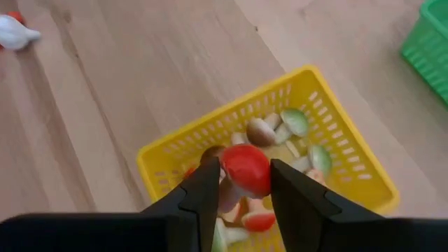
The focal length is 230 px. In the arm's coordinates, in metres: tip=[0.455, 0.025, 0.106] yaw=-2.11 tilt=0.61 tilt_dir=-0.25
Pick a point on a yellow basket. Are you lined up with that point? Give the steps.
Yellow basket: at (336, 133)
Where the gripper would land if lowered straight down: (247, 166)
Offset right in the picture ≈ 0.061 m
Offset up in the picture ≈ 0.028 m
Picture right, in the arm's axes = (cos(yaw), sin(yaw)) = (cos(-2.11), sin(-2.11)) = (-0.513, -0.858)
Picture up, in the arm's axes = (-sin(yaw), cos(yaw)) = (0.858, -0.513)
Move = offset right × picture right + offset up × picture up = 0.061 × (-0.513, -0.858) + 0.028 × (0.858, -0.513) = (-0.007, -0.067) m
Goal = tip + move = (0.455, 0.025) + (-0.007, -0.067) = (0.448, -0.042) m
Length of the move = √((-0.007)² + (-0.067)²) = 0.067 m
Lined up (within 0.02 m)? 0.067 ≥ 0.02, so no
